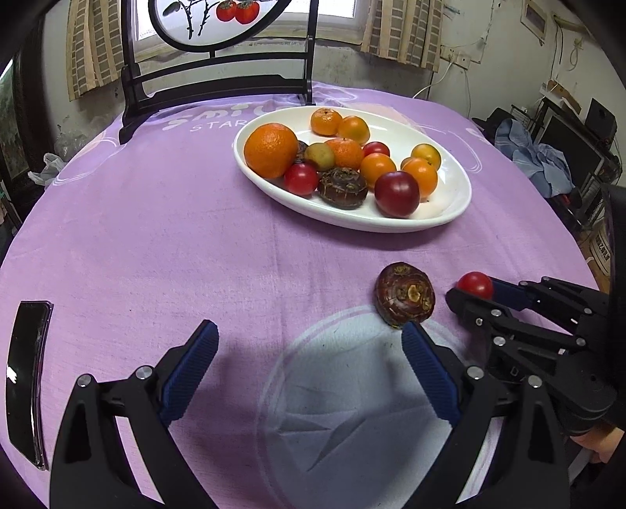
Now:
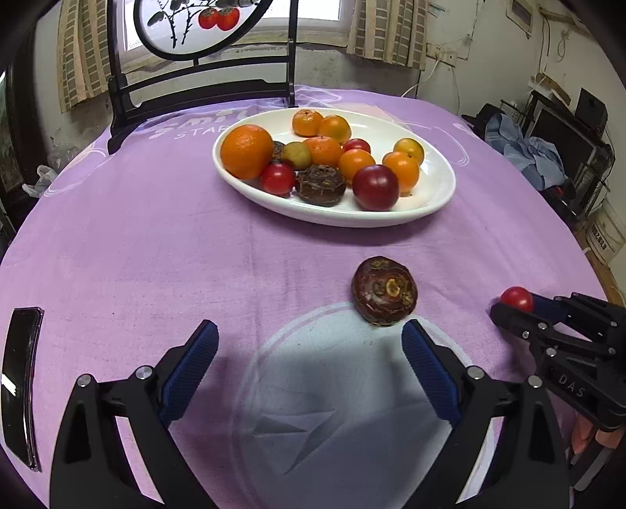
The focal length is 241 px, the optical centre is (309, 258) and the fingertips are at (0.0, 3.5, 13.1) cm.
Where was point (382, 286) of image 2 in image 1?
[404, 292]
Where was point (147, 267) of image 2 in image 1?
[167, 264]
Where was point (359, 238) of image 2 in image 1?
[379, 243]
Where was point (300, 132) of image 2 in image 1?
[318, 131]
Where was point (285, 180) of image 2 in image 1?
[309, 181]
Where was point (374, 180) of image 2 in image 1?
[397, 186]
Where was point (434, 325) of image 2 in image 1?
[447, 330]
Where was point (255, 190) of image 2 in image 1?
[279, 190]
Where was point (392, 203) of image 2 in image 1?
[412, 209]
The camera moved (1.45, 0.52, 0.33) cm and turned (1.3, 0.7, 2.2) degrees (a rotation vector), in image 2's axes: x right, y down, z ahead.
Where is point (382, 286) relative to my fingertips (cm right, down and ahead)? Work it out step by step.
Same point in image 1: (404, 292)
Lens distortion: too large to triangulate
Depth ≈ 13.3 cm
Right of the camera ≈ 4.2 cm
Down from the camera ≈ 1.6 cm
From the fingertips = (right, down, depth) - fingertips = (4.2, 1.6, 13.3) - (0.0, 3.5, 13.1) = (4.2, -1.9, 0.2) cm
Is that point where the fingertips would close? maybe
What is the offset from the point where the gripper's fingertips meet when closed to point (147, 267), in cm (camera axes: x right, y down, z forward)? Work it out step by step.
Same point in image 1: (167, 264)
Lens distortion: too large to triangulate
Depth ≈ 15.3 cm
Right of the camera ≈ -12.3 cm
Down from the camera ≈ 0.7 cm
From the fingertips = (right, down, depth) - fingertips = (-12.3, 0.7, 15.3) - (0.0, 3.5, 13.1) = (-12.3, -2.8, 2.2) cm
Is that point where the fingertips would close? no
